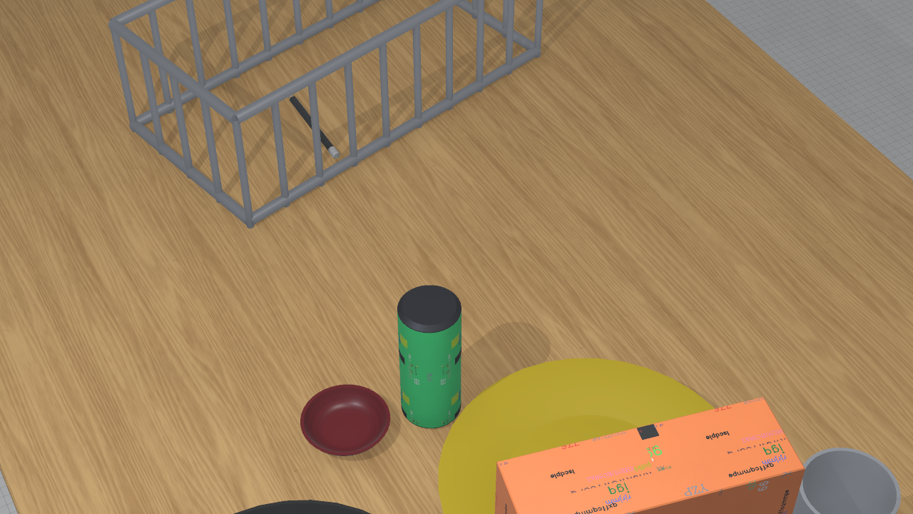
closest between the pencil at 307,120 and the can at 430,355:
the can
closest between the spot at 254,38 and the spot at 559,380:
the spot at 559,380
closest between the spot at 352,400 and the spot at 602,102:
the spot at 352,400
